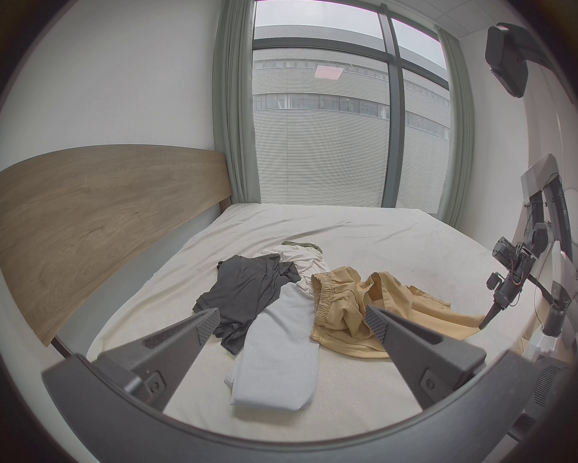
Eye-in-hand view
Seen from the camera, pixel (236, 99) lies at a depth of one thousand eleven millimetres.
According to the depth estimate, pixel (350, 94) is one thousand one hundred forty-six millimetres from the camera.
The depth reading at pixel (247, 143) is one thousand one hundred seventy-six millimetres.
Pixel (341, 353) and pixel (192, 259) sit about six hundred nine millimetres from each other.
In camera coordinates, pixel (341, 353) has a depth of two hundred seventy-four millimetres.
